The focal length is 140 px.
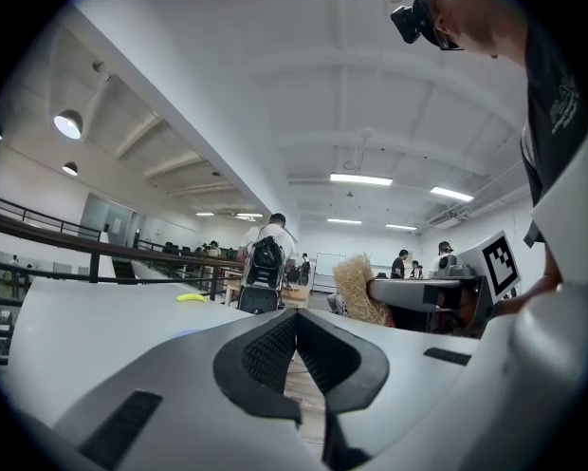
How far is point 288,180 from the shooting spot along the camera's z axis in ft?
13.349

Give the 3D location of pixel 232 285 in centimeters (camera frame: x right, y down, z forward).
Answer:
(-79.9, 65.0, 173.1)

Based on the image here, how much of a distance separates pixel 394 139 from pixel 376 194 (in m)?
1.955

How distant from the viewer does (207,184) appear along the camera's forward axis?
4573 mm

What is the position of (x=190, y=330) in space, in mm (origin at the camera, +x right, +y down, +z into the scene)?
(-415, 379, 432)

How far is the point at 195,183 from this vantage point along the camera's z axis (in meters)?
4.604

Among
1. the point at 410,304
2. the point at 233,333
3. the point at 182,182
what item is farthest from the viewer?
the point at 182,182

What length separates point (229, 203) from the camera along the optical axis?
5.910 metres

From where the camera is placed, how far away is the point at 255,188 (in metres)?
2.424

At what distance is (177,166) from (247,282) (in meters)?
4.765

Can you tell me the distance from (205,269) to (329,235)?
15.626ft

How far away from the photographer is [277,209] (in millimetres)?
3558

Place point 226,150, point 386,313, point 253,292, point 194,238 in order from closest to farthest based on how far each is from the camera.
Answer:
point 386,313 → point 253,292 → point 226,150 → point 194,238

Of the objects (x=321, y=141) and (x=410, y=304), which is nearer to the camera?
(x=410, y=304)

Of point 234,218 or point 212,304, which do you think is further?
point 234,218

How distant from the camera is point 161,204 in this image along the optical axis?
469.8 cm

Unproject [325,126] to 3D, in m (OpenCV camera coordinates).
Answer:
(0.625, -2.153, 2.414)

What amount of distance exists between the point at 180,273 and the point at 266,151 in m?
4.313

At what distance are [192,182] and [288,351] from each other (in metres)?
6.183

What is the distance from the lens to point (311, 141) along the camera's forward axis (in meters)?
2.791

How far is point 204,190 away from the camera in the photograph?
16.050 ft

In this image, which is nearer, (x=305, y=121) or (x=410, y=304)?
(x=410, y=304)

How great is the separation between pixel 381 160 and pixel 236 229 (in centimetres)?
567.5
